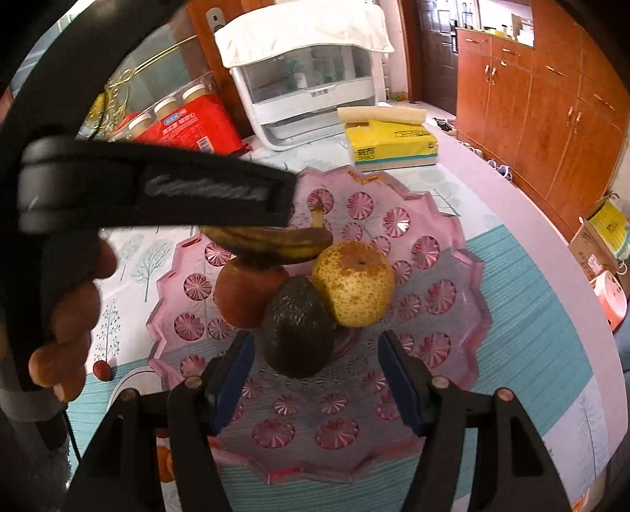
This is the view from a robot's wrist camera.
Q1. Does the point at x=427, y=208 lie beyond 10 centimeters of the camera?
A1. Yes.

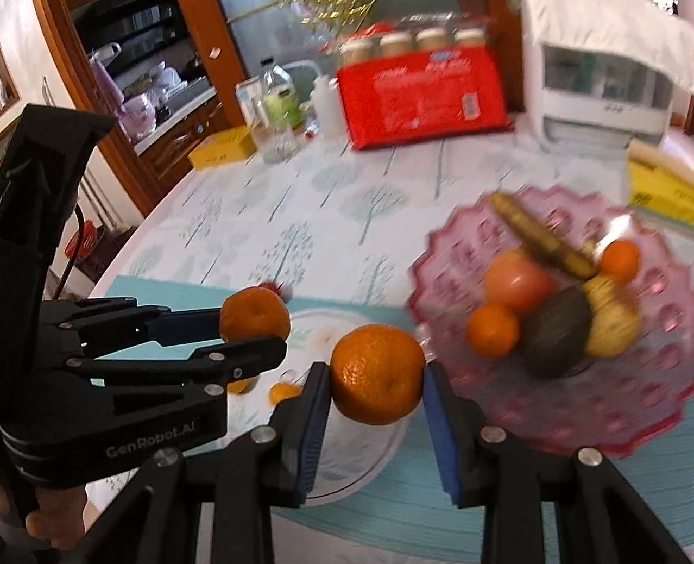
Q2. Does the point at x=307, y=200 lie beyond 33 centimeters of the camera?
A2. Yes.

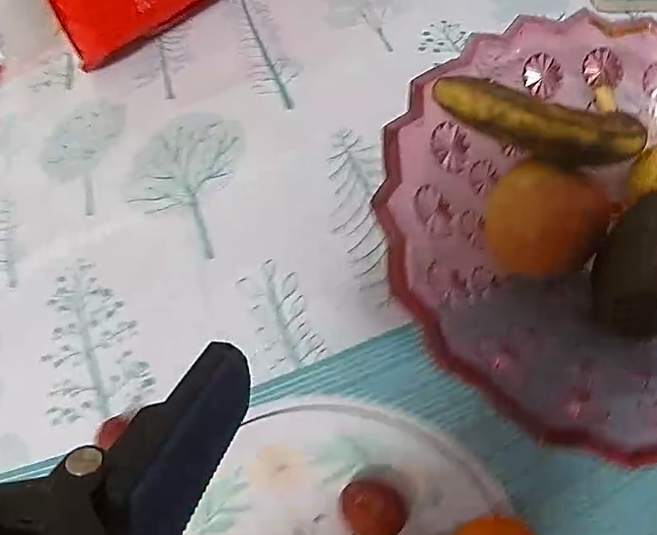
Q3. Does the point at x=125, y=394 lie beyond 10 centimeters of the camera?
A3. Yes.

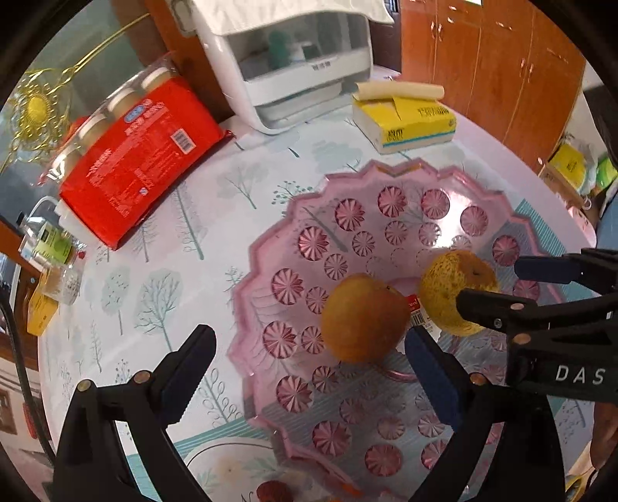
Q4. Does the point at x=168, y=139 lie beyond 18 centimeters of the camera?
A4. Yes.

